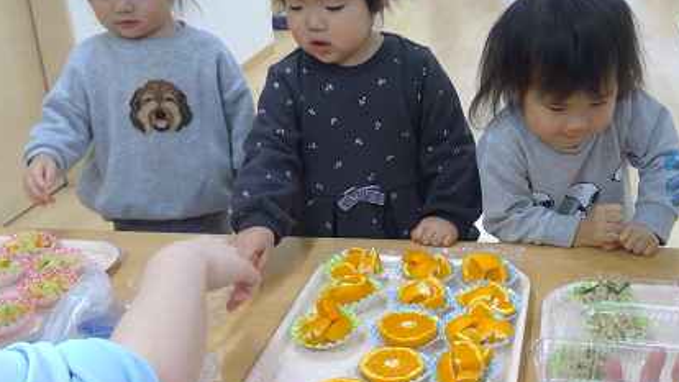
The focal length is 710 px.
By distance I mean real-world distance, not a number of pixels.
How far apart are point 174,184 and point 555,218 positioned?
0.85 m

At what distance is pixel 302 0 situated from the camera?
51.3 inches

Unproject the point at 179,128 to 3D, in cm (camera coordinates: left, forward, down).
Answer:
(35, 160, -14)

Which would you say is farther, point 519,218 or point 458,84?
point 458,84

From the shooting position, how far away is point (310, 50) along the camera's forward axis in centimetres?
135

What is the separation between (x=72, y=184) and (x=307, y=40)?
2334 mm

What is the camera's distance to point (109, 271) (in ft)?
4.10

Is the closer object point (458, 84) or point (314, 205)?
point (314, 205)

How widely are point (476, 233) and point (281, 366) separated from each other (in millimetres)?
679

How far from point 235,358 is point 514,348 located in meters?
0.37

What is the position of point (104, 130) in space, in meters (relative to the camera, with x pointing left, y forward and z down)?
(0.52, 1.62, -0.14)

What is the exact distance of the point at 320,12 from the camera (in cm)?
130

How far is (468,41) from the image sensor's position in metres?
5.30

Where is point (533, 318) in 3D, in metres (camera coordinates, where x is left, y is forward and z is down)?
(-0.28, 1.02, 0.18)

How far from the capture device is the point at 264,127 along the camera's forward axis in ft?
4.56

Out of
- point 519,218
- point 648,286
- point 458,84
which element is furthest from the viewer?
point 458,84

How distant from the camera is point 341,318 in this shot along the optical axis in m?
1.02

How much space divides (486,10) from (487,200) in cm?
541

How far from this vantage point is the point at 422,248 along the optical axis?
1.22 metres

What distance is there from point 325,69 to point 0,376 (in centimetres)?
102

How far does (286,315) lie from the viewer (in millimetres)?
1071

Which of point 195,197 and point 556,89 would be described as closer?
point 556,89

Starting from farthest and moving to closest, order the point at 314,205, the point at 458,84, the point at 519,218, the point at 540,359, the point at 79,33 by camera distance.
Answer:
the point at 458,84, the point at 79,33, the point at 314,205, the point at 519,218, the point at 540,359
